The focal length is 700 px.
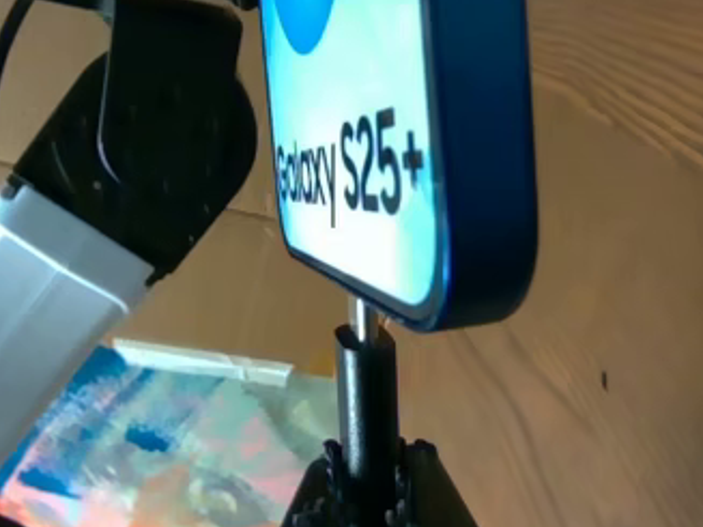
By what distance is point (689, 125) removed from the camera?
437 millimetres

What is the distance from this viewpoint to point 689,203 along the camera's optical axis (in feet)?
1.393

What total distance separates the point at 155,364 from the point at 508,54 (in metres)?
0.934

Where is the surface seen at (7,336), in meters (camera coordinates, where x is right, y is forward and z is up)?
(-0.107, 0.216, -0.023)

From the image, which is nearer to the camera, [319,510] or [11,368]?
[319,510]

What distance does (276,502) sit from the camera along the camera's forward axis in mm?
1092

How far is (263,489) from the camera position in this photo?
107.3cm

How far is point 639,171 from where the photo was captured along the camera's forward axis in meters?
0.476

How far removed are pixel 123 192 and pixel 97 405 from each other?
835 millimetres

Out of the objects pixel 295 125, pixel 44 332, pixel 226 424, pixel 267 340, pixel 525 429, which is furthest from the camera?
pixel 226 424

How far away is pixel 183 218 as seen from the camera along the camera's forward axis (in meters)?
0.214

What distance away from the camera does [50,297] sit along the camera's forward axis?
213mm

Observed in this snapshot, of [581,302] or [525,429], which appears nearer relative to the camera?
[581,302]

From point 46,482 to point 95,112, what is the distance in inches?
37.82

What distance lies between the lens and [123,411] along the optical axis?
97.3 cm

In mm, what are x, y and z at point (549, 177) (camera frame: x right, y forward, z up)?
(169, 593, 74)

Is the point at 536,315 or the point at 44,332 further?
the point at 536,315

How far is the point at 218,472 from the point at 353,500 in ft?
3.370

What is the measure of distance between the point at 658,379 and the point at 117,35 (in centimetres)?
36.6

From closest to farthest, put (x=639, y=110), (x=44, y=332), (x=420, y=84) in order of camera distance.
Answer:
(x=420, y=84)
(x=44, y=332)
(x=639, y=110)

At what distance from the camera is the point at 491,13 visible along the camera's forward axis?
0.053 meters

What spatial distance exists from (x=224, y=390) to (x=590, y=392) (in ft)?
1.993

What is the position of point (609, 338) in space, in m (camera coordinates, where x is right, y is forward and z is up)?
(0.176, 0.475, -0.051)
